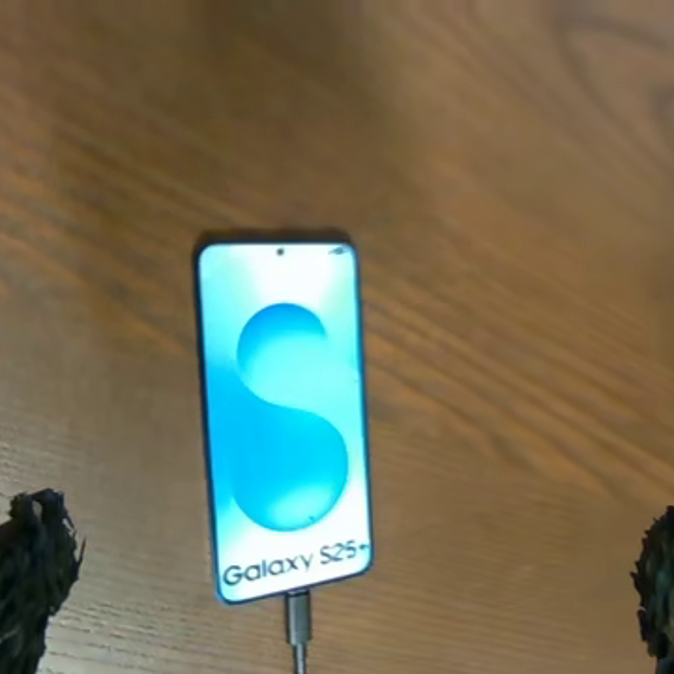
Quick one: fingertip distance to the phone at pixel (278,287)? 0.184 m
